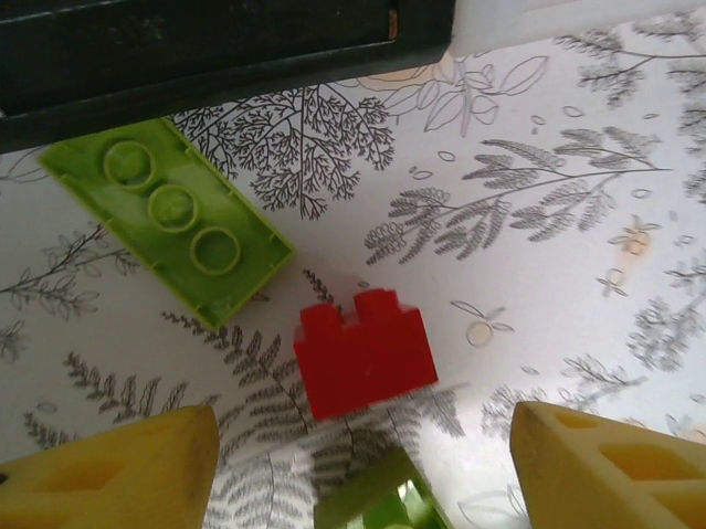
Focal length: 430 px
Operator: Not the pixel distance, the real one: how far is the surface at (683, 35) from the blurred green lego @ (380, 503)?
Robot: 7 in.
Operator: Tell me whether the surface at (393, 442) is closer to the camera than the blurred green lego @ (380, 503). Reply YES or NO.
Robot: NO.
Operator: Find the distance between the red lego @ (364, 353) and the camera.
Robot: 4 in.
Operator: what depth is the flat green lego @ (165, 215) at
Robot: 5 in.
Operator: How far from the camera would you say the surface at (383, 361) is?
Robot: 4 in.
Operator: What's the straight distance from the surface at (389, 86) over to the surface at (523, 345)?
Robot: 4 in.
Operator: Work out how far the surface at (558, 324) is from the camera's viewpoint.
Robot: 6 in.
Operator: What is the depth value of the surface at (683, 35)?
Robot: 6 in.
